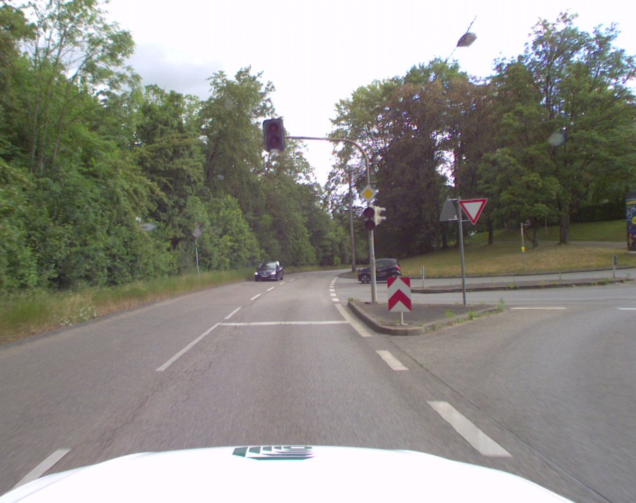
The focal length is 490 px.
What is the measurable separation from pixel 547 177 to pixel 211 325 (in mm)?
30622

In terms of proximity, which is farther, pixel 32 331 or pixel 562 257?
pixel 562 257

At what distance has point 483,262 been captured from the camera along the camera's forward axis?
36962 mm

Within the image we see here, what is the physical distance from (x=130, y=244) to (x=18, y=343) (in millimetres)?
9131

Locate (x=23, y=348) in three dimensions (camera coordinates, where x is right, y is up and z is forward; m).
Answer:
(-5.58, -1.81, 8.60)

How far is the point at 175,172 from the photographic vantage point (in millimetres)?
25353

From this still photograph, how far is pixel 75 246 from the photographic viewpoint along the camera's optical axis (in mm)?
14412

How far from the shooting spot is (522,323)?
1226 cm

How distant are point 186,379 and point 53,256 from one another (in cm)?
881

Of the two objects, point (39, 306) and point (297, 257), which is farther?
point (297, 257)

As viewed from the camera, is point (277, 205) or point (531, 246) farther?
point (277, 205)

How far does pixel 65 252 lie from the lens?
13.0 m

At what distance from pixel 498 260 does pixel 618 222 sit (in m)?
15.2

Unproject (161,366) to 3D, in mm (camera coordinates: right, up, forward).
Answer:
(-2398, -1705, 7086)

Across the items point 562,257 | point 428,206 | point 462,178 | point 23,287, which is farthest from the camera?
point 462,178

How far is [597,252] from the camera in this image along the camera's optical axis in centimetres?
3421

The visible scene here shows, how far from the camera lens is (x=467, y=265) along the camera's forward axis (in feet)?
123

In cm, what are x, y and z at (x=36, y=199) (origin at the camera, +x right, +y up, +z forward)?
(-842, 152, 1365)

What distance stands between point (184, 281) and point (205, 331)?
1290 cm

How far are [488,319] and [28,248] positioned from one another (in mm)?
11558

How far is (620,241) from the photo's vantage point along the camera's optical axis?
3990cm

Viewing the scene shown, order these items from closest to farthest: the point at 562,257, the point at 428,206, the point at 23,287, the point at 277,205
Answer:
the point at 23,287 < the point at 562,257 < the point at 428,206 < the point at 277,205

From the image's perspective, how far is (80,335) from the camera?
1031cm
